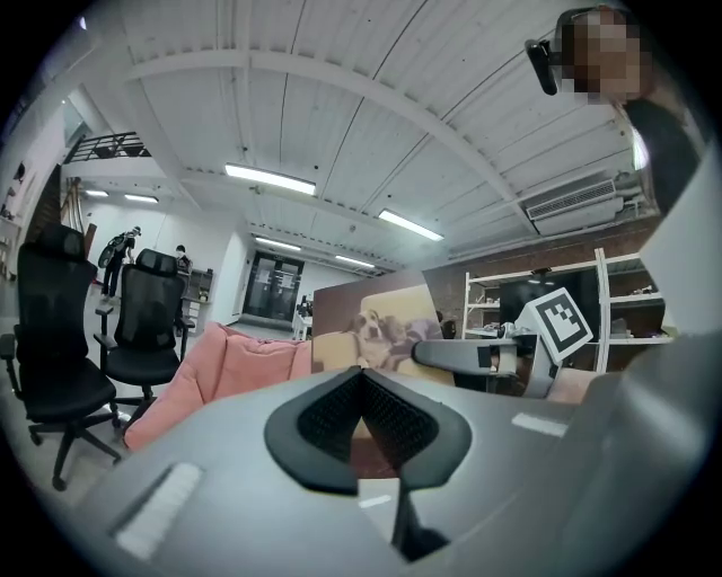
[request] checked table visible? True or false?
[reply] false
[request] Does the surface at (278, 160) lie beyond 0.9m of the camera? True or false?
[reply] true
